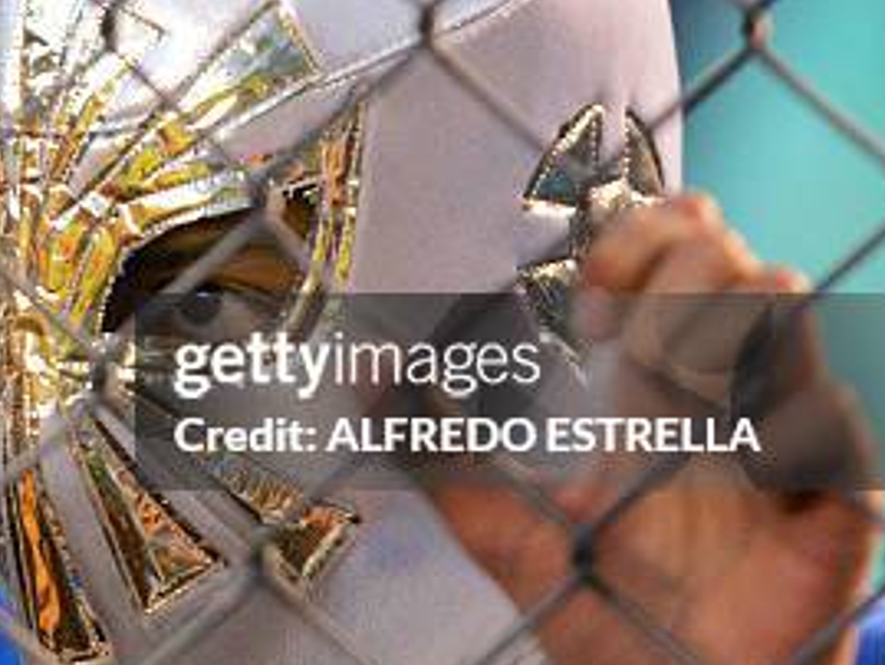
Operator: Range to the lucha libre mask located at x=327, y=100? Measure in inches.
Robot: 45.5 in.
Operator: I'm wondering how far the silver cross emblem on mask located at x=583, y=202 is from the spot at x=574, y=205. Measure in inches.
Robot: 0.1 in.
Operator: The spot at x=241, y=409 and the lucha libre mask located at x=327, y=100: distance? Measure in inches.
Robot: 2.8 in.
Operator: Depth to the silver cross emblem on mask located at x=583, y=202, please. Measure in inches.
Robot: 46.1 in.
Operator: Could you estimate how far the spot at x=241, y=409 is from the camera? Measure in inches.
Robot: 44.9 in.
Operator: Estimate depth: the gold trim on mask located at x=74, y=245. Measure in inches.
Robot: 45.2 in.
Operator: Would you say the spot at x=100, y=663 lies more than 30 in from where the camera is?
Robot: Yes.
